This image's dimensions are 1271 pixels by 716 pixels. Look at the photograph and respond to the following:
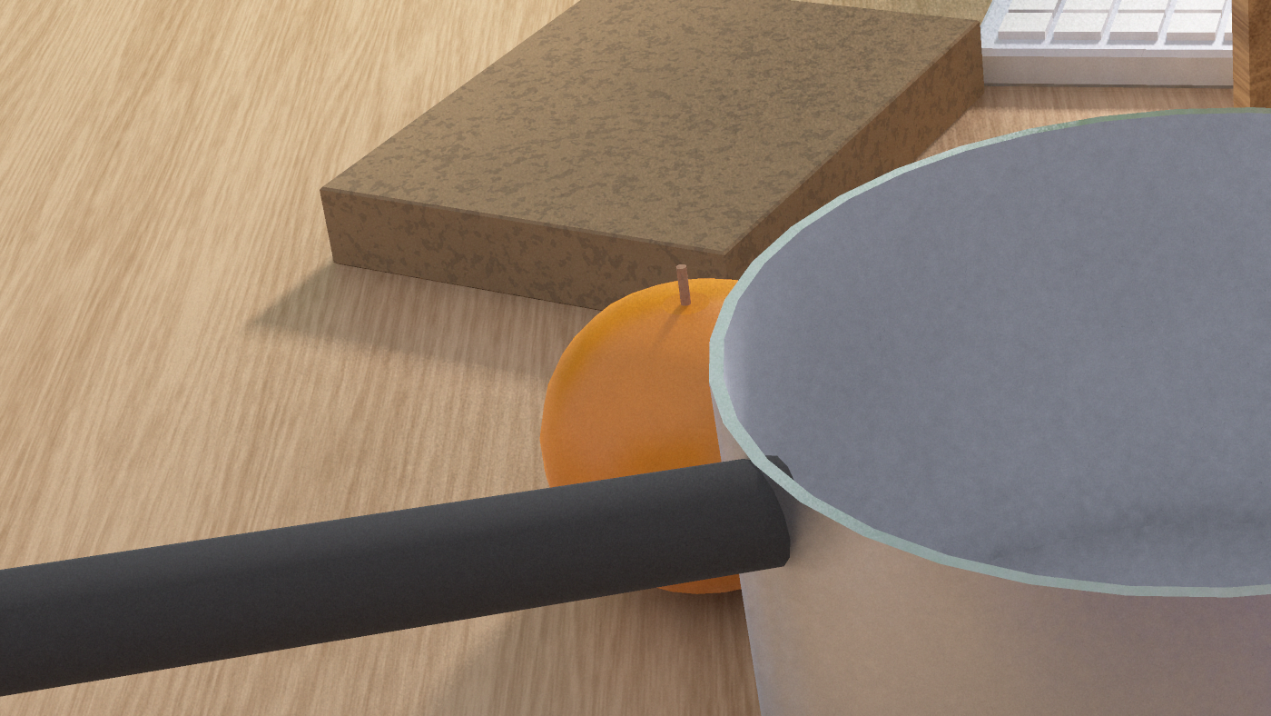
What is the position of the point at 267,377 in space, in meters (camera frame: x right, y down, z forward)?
(-0.110, 0.006, 0.833)

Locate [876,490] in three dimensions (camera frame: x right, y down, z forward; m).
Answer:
(0.057, 0.031, 0.664)

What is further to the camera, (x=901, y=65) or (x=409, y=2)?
(x=409, y=2)

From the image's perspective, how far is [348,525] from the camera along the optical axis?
50.5 centimetres

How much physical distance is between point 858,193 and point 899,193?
0.013m

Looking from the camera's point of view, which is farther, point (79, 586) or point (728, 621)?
point (728, 621)

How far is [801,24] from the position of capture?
94.8 centimetres

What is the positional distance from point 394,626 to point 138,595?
49 mm

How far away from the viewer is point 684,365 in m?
0.665

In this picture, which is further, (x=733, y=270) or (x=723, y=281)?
(x=733, y=270)

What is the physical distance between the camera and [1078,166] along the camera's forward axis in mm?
653

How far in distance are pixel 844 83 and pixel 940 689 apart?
1.363 ft

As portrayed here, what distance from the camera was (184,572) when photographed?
48.9cm

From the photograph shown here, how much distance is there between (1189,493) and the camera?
69.4 centimetres

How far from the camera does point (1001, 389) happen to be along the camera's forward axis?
0.675 metres

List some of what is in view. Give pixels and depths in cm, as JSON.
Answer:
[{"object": "box", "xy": [651, 144], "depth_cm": 87.8}]

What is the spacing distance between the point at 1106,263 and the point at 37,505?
31.1cm

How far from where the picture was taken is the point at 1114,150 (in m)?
0.652
